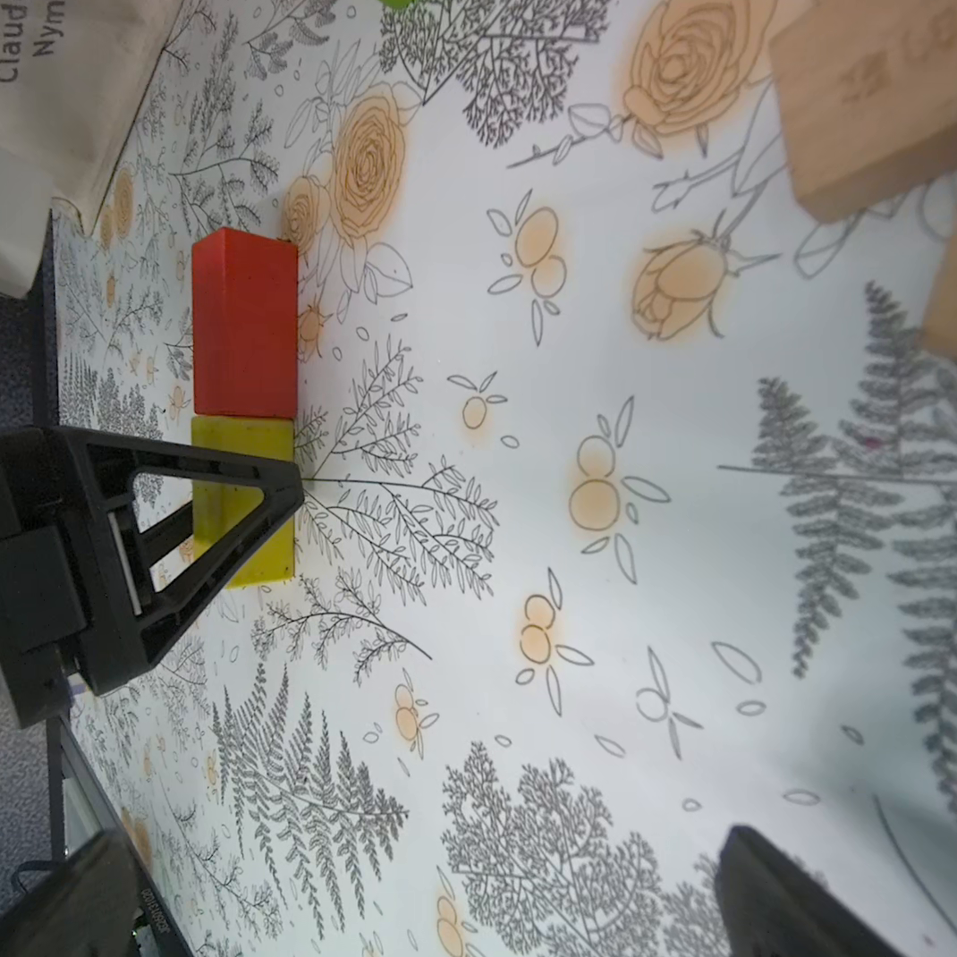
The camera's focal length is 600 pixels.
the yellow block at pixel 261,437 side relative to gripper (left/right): left
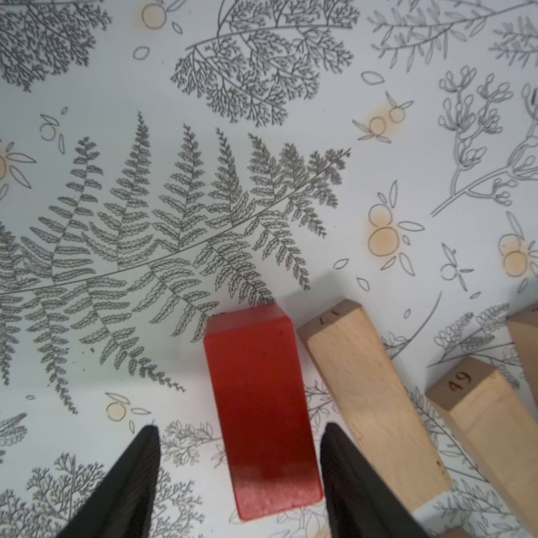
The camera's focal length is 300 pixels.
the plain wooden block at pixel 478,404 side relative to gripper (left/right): right
